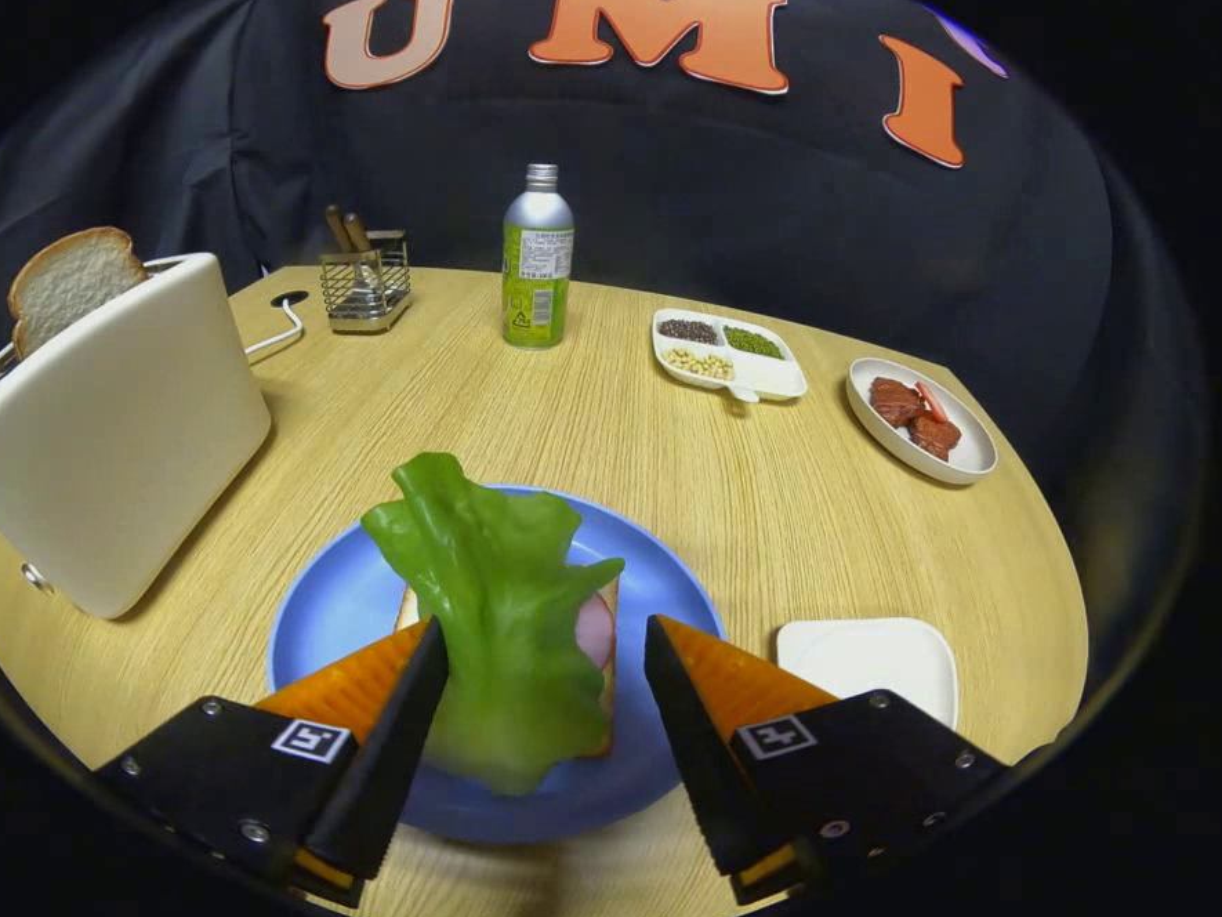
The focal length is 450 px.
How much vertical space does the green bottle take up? It stands 18.7 cm high.
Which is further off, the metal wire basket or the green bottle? The metal wire basket sits farther back.
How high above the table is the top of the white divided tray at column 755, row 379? It reaches 2.1 cm.
